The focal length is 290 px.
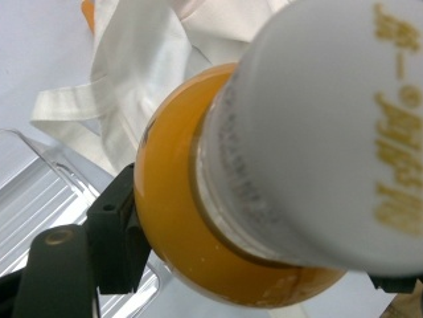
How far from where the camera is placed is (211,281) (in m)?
0.074

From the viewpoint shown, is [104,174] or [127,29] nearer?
[127,29]

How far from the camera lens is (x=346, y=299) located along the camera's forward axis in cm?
30.6

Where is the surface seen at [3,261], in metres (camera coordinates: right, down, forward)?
(-0.183, 0.090, 0.255)

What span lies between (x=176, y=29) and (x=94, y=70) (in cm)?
8.4

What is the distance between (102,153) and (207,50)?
0.472 feet

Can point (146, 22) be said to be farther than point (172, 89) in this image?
No

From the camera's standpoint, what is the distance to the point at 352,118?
0.039m

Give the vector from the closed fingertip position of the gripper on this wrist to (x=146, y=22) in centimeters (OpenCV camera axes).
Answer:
(-6.6, -11.8, 12.2)

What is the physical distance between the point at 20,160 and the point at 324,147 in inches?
11.63

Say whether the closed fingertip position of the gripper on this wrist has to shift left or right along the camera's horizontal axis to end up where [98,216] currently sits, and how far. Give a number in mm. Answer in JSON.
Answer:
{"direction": "left", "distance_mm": 41}

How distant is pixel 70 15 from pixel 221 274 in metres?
0.311

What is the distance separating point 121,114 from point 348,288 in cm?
29.4

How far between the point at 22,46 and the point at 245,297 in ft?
1.031

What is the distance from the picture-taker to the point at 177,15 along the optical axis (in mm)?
243

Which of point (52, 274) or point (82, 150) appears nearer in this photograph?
point (52, 274)

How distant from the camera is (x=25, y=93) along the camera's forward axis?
0.275 metres

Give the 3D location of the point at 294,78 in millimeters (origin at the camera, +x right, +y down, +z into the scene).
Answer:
(11, -11, 39)

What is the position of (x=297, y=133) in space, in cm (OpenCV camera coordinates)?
(1.2, -0.3, 3.8)

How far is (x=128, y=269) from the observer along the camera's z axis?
0.246ft

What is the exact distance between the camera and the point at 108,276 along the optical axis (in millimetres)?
75

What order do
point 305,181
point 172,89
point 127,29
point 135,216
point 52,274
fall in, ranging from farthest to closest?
1. point 172,89
2. point 127,29
3. point 135,216
4. point 52,274
5. point 305,181

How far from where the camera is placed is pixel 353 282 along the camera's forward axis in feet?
1.013

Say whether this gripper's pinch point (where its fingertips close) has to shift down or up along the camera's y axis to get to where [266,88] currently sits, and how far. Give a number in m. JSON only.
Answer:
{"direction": "up", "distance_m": 0.017}

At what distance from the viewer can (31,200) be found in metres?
0.263

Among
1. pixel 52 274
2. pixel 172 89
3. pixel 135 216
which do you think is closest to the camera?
pixel 52 274

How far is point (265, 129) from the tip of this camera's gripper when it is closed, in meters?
0.076
